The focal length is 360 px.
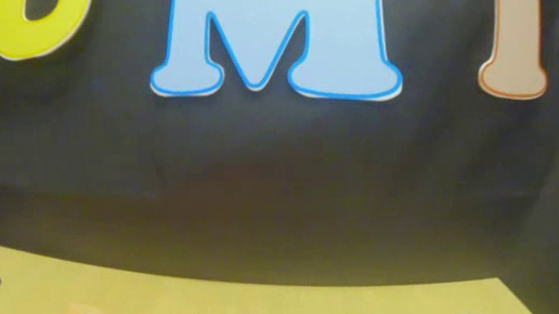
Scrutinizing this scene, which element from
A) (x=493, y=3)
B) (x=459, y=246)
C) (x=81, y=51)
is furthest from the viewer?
(x=459, y=246)

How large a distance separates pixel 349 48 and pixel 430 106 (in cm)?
14.9

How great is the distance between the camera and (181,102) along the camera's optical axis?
482mm

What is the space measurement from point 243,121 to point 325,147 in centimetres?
12.3

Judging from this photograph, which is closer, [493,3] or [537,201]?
[493,3]

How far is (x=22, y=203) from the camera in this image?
0.53m

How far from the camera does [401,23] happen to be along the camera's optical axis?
0.43 m

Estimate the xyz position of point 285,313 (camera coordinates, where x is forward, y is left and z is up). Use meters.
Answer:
(0.483, -0.012, -0.272)

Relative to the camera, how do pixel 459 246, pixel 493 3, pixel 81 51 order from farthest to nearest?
pixel 459 246 > pixel 81 51 > pixel 493 3

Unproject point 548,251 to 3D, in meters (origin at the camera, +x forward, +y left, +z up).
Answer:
(0.493, -0.527, -0.192)

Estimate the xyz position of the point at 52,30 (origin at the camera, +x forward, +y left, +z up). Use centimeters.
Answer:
(45.7, 37.8, 25.3)

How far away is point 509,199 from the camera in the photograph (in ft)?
1.64

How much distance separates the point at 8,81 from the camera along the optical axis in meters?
0.48

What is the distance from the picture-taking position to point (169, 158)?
502mm

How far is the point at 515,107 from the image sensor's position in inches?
17.78

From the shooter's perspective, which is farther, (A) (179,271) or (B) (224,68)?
(A) (179,271)

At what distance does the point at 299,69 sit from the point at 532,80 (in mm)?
377

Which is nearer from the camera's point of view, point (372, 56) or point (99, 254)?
point (372, 56)

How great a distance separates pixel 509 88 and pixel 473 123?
3.65 inches

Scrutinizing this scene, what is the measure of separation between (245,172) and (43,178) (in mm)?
371

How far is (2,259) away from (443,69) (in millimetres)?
892

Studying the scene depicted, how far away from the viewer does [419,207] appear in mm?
509

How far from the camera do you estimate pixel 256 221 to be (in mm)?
524
